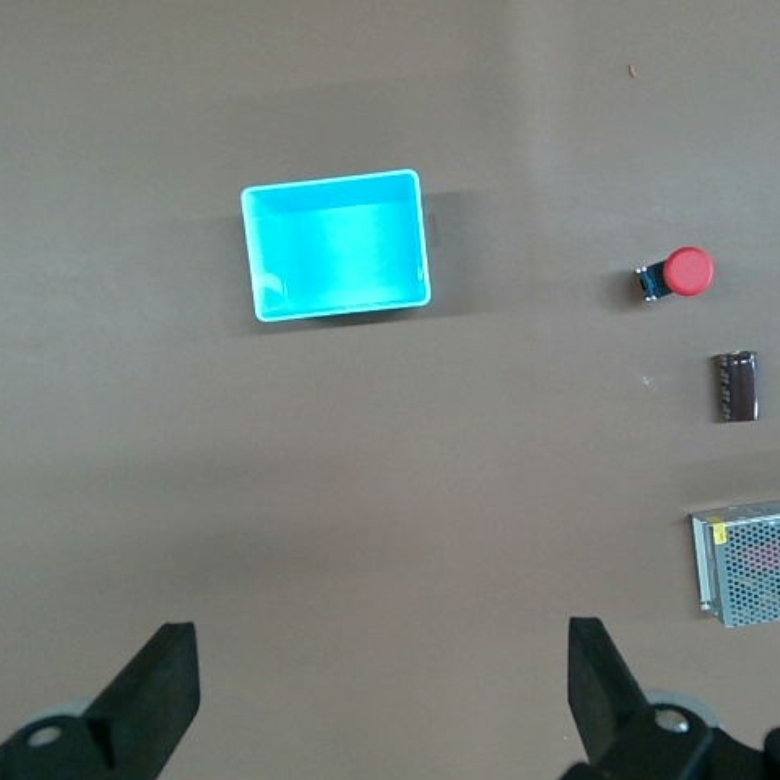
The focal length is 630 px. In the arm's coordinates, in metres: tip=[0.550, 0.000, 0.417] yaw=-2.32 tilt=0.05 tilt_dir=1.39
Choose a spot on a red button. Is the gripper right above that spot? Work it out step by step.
Red button: pixel (689, 267)
Where the gripper would land: (433, 411)
Error right in the picture ≈ 0.206 m
Error up in the picture ≈ 0.122 m
Picture right, in the arm's axes = (cos(yaw), sin(yaw)) = (cos(-2.32), sin(-2.32)) = (-0.681, -0.732)
Picture up, in the arm's axes = (-sin(yaw), cos(yaw)) = (0.732, -0.681)
Move = error right * picture right + error up * picture up = 0.206 * (-0.681, -0.732) + 0.122 * (0.732, -0.681) = (-0.051, -0.234) m
Target = tip + move = (0.550, 0.000) + (-0.051, -0.234) = (0.499, -0.234) m
Distance to move = sqrt((-0.051)^2 + (-0.234)^2) = 0.239 m
Lined up (within 0.02 m)? 0.239 >= 0.02, so no
